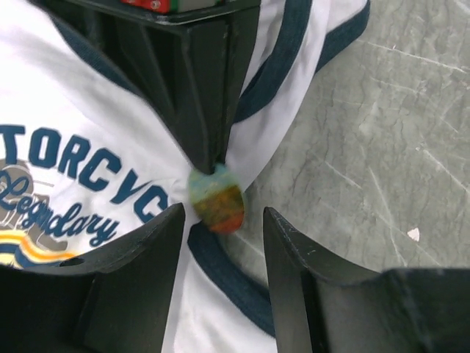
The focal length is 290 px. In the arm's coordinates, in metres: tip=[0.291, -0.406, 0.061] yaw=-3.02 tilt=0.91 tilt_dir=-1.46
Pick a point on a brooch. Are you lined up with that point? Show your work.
Brooch: at (218, 199)
Where the gripper would land if it went straight down: (223, 210)
Offset right in the image: about -0.002 m
Offset up in the image: about 0.005 m
Image right, in the arm's axes = (cos(yaw), sin(yaw)) = (cos(-3.02), sin(-3.02)) = (-0.993, -0.121)
Image up, in the arm's axes = (-sin(yaw), cos(yaw)) = (0.121, -0.993)
Move = offset right * image right + offset up * image up = -0.002 * (-0.993, -0.121) + 0.005 * (0.121, -0.993) = (0.003, -0.005) m
New position = tip + move = (0.291, -0.406) + (0.003, -0.005) = (0.294, -0.411) m
Length of the move = sqrt(0.003^2 + (-0.005)^2) = 0.006 m
Lined up (within 0.02 m)? 0.006 < 0.02, so yes
